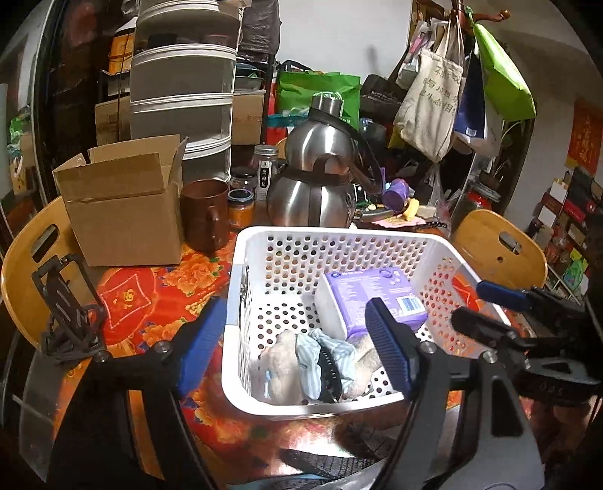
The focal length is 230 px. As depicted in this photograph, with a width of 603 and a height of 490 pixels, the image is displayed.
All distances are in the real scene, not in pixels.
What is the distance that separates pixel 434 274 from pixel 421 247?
5.2 cm

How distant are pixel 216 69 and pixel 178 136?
0.15 meters

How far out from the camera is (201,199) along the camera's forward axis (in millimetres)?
351

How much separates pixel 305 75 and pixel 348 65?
1.504 ft

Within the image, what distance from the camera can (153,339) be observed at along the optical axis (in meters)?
0.25

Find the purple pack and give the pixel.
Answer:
[377,294]

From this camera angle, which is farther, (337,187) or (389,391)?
(337,187)

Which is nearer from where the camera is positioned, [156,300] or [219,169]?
[156,300]

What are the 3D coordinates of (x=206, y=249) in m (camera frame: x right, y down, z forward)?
(-0.162, 0.021, 0.402)

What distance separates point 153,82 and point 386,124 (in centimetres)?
104.7

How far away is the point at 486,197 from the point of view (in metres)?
1.53

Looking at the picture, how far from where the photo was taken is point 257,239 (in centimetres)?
27.3

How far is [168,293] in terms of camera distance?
1.044 feet

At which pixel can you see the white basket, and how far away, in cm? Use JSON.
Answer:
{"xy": [377, 236], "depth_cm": 30.2}

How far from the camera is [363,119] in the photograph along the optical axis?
1.00 meters

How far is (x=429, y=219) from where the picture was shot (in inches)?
25.61

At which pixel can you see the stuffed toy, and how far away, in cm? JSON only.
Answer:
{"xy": [290, 368], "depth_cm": 15.9}

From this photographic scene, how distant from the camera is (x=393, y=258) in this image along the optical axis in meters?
0.33

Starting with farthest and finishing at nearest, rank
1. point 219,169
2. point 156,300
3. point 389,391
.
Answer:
point 219,169 → point 156,300 → point 389,391

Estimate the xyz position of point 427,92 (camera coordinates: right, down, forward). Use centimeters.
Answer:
(46.1, -50.4, 59.0)
